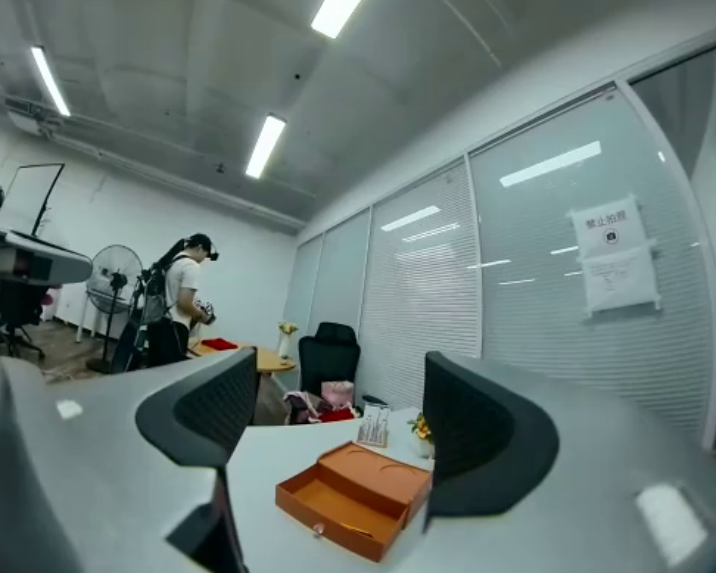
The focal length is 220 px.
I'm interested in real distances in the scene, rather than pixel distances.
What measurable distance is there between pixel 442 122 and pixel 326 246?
1.962 metres

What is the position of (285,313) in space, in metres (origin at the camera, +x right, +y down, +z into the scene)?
(-1.210, 0.464, 3.646)

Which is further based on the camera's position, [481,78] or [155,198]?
[155,198]

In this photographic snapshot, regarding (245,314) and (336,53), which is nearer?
(336,53)

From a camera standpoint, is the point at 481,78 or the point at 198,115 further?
the point at 198,115

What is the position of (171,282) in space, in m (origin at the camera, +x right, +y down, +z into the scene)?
(-1.221, 0.017, 1.205)

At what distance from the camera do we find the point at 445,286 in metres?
1.335

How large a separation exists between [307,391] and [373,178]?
6.856ft

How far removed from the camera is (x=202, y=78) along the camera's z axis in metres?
1.651

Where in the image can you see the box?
[352,500]

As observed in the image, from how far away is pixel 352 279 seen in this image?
2.199 meters

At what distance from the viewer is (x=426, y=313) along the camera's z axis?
55.98 inches

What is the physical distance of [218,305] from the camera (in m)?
3.112

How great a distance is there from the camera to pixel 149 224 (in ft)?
8.412

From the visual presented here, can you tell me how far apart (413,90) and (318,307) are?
8.759ft

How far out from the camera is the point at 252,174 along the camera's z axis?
2459 millimetres

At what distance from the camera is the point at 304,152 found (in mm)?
2894

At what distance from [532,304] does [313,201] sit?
3.549m
